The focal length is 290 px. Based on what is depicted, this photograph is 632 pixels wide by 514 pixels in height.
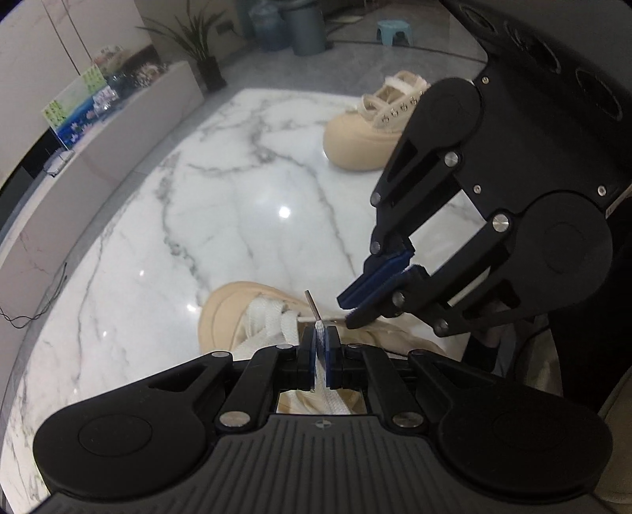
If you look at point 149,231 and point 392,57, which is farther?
point 392,57

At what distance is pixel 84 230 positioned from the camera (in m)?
1.088

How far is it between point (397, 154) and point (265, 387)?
0.127 m

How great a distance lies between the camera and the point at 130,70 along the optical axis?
107.2 centimetres

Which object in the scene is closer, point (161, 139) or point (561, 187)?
point (561, 187)

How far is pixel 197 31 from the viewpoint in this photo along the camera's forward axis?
3.833 ft

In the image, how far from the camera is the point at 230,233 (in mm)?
364

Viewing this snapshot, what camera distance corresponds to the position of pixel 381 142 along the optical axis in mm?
339

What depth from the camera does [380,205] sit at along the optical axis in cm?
15.5

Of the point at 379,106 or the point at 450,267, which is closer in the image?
the point at 450,267

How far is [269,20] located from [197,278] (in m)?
2.032

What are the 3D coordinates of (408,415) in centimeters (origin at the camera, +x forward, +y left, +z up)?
(6.1, -2.1, -3.6)

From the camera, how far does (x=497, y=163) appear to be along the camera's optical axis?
0.330ft

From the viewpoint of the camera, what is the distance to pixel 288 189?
0.387m

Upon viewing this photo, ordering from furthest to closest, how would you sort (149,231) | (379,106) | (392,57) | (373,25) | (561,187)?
(373,25)
(392,57)
(149,231)
(379,106)
(561,187)

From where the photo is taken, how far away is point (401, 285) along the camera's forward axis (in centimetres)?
13.8

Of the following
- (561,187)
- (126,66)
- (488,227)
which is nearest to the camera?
(561,187)

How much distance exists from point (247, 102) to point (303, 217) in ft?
1.225

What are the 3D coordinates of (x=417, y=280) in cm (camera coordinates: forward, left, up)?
(13.2, -4.5, -0.8)

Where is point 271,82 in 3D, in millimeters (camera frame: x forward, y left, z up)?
(1424, 283, 1020)

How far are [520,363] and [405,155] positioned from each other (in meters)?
0.511

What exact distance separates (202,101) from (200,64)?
0.248 meters

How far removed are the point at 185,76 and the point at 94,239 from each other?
98.3 centimetres
